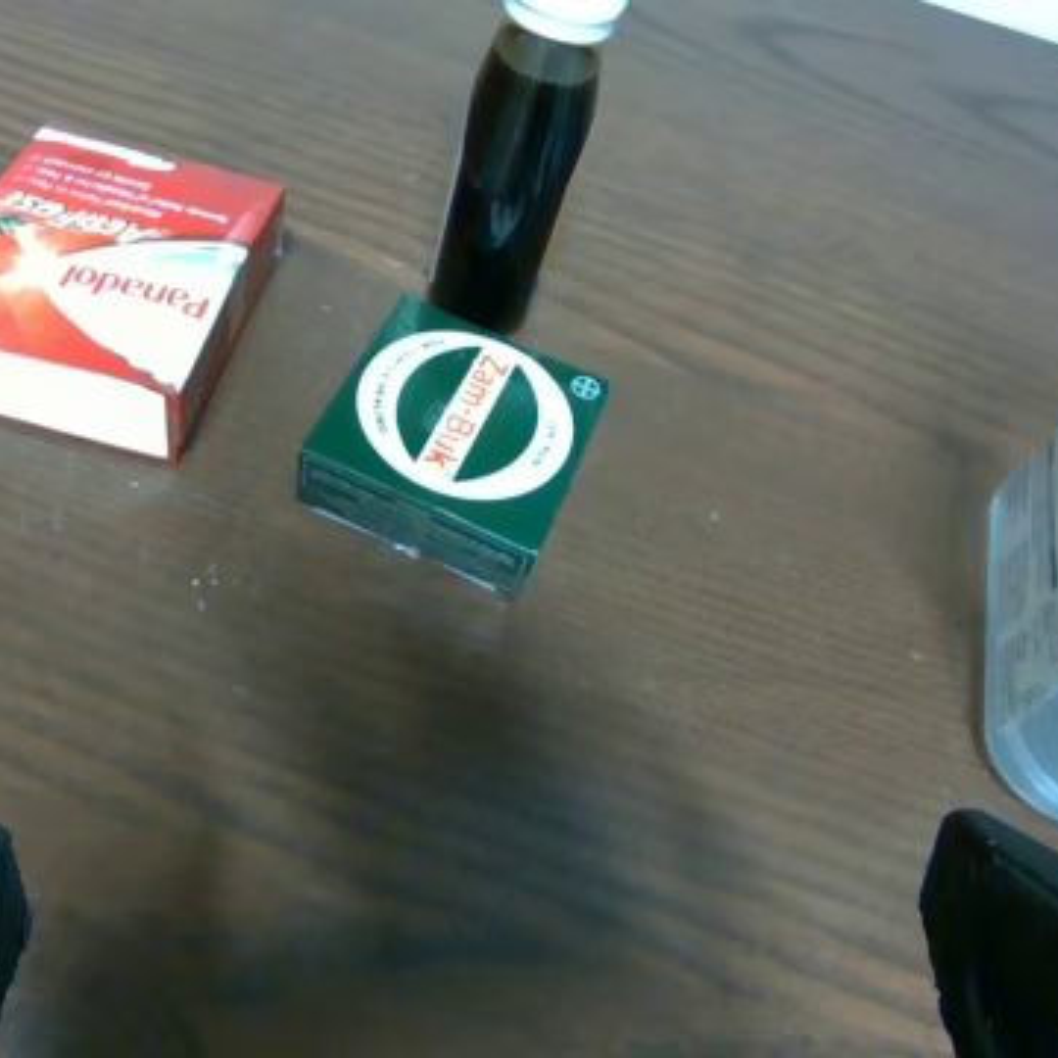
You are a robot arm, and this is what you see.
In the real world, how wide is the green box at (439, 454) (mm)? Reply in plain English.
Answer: Maybe 62 millimeters.
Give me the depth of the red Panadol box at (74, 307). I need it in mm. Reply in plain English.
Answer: 234 millimeters or so.
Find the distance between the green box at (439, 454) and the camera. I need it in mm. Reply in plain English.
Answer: The depth is 234 millimeters.
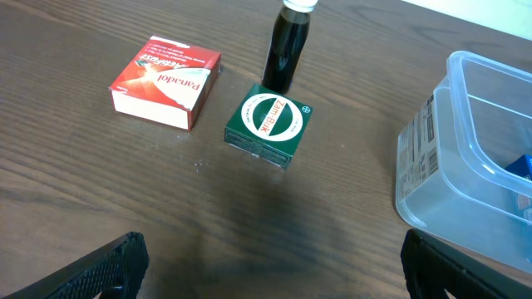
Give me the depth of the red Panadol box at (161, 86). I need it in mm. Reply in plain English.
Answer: 234 millimeters or so.
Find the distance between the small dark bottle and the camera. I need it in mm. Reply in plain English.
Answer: The depth is 237 millimeters.
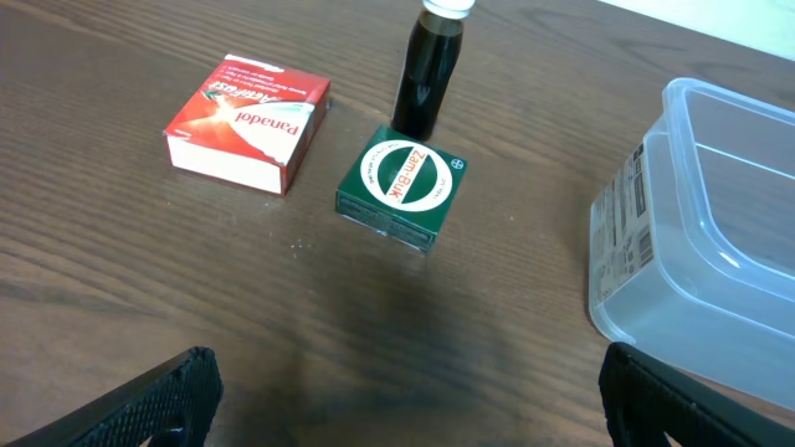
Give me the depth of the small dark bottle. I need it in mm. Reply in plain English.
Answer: 237 millimeters or so.
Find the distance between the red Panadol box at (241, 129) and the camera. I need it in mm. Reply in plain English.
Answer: The depth is 234 millimeters.
